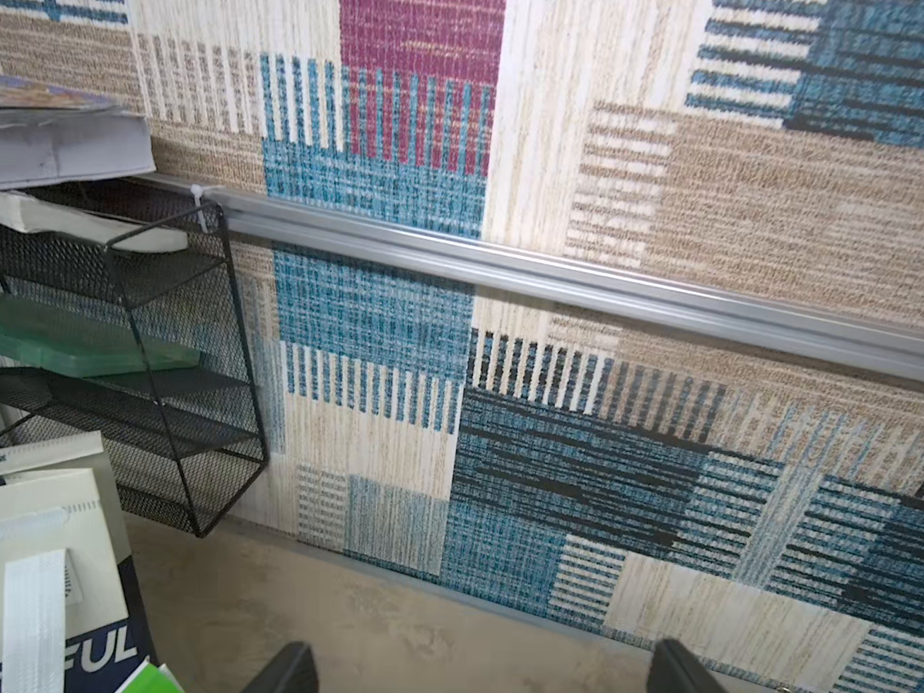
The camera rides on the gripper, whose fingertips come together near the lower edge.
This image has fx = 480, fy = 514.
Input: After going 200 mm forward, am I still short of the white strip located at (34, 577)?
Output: No.
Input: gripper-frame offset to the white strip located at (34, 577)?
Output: Left 242 mm; down 104 mm; forward 126 mm.
